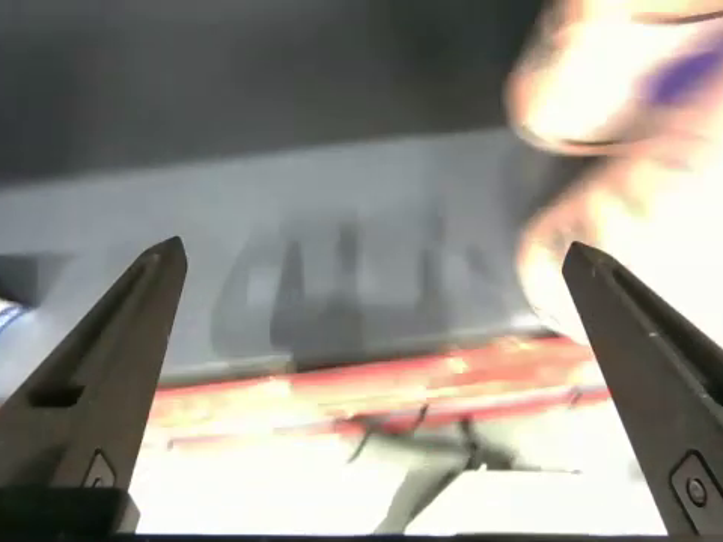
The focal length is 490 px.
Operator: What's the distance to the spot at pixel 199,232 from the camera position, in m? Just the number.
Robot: 0.314
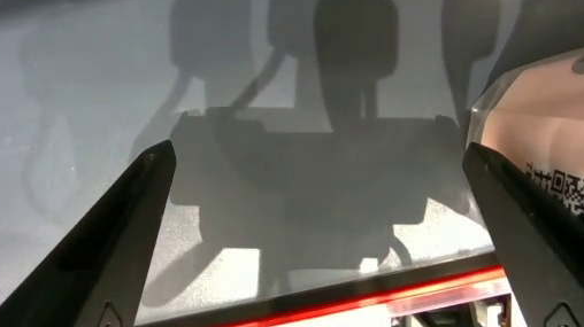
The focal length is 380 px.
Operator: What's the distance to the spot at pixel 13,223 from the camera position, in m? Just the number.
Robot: 0.162
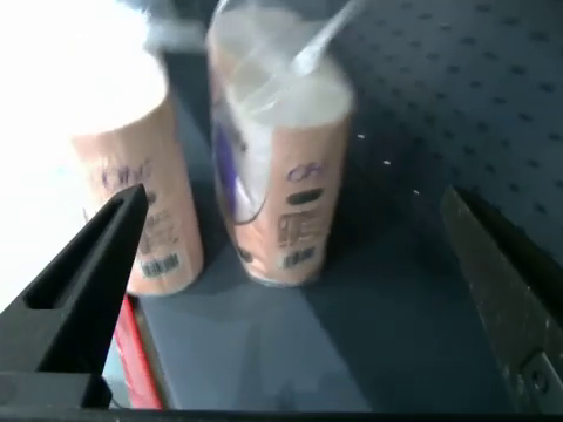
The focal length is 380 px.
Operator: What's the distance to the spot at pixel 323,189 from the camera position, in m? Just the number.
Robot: 0.285
